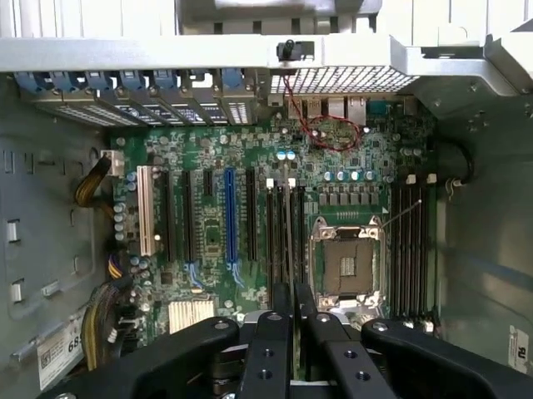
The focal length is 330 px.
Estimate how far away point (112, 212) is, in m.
0.320
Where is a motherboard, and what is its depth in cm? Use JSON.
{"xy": [226, 209], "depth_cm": 32.0}
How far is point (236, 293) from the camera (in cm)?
33.3
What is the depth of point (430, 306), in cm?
33.8
